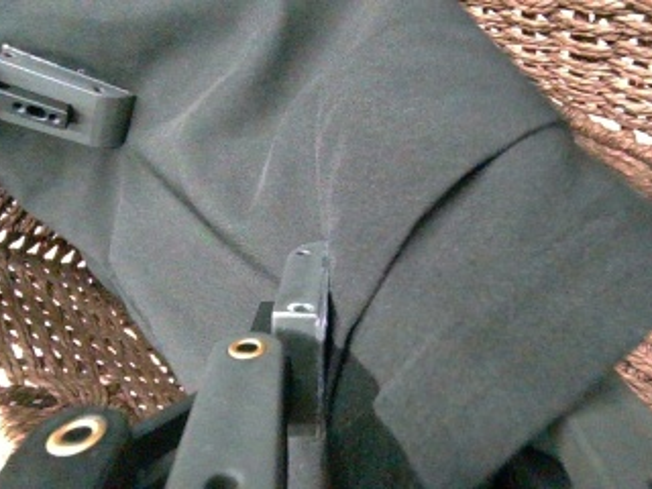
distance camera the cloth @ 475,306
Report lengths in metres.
0.063 m
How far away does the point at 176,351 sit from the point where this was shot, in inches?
5.6 in
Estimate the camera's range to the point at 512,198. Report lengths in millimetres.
65 mm
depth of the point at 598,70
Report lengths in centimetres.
19.4 cm
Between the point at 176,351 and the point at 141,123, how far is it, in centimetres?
8.4 cm
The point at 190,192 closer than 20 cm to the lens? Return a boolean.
true
